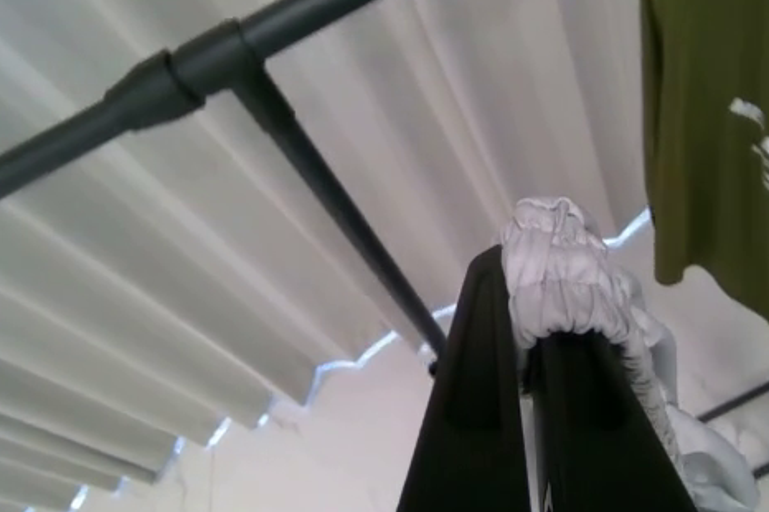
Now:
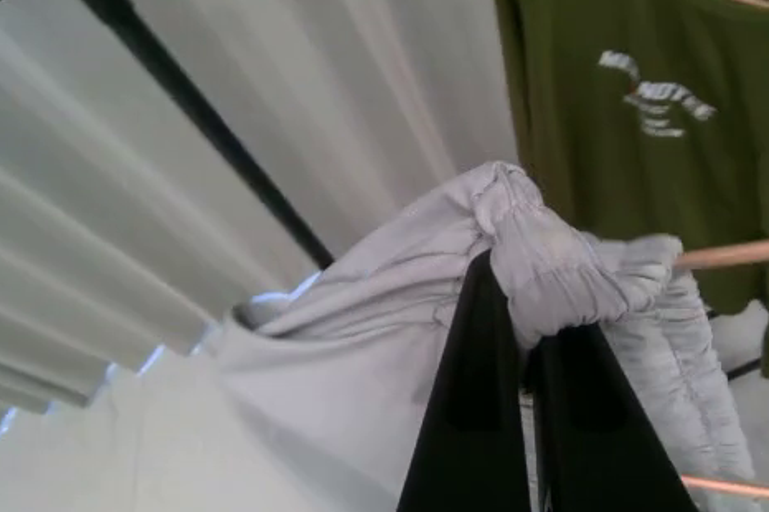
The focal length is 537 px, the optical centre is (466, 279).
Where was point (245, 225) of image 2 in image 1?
[311, 294]
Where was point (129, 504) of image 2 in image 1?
out of view
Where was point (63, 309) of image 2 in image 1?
[137, 386]
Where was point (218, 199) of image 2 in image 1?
[287, 270]
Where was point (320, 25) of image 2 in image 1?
[389, 98]
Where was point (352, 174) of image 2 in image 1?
[416, 238]
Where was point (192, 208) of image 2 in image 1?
[261, 281]
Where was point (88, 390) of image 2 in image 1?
[157, 466]
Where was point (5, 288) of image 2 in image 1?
[85, 368]
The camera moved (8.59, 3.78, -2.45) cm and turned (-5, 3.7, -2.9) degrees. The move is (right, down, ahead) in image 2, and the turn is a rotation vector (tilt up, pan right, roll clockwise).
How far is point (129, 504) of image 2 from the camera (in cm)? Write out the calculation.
In image 1: out of view, so can't triangulate
Depth ≈ 139.4 cm
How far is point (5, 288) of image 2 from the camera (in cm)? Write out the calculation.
In image 1: (85, 368)
Lens distortion: too large to triangulate
Depth ≈ 124.6 cm
